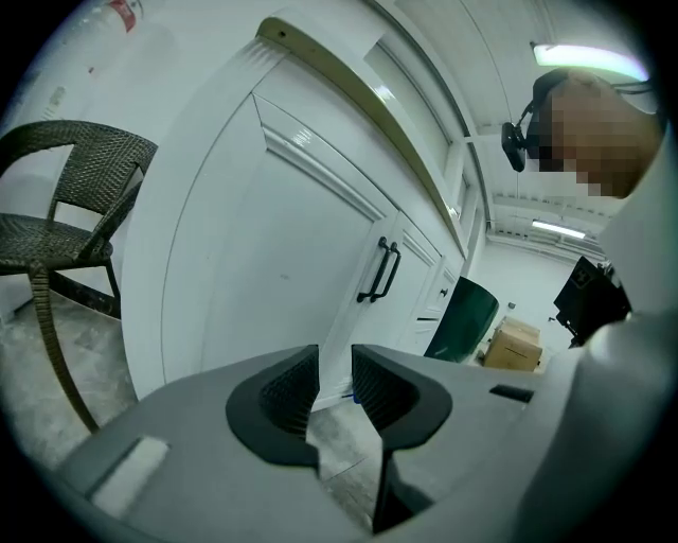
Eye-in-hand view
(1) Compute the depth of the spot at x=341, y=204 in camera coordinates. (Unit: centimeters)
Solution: The camera is 21.9 cm from the spot at x=341, y=204.
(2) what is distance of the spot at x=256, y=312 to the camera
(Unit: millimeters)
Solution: The spot at x=256, y=312 sits about 188 mm away.
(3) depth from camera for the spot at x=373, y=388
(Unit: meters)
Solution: The spot at x=373, y=388 sits about 0.084 m away.
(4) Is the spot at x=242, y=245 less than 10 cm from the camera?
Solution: No
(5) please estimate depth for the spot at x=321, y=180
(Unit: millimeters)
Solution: Looks like 190 mm.
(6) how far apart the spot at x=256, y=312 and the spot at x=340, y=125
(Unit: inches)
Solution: I get 10.8 in.
